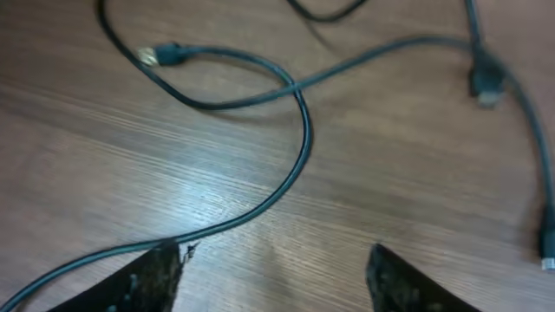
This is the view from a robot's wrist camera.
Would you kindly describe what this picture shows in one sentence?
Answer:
Dark cables with connectors on their ends lie loosely across a brown wood-grained surface, with two dark gripper fingers visible at the bottom edge.
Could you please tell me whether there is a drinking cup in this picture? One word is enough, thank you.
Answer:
No
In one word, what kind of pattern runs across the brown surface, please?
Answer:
Woodgrain
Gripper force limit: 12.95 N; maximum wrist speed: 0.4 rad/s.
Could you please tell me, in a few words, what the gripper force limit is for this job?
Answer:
12.95 N
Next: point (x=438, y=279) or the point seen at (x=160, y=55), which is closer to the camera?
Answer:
Point (x=438, y=279).
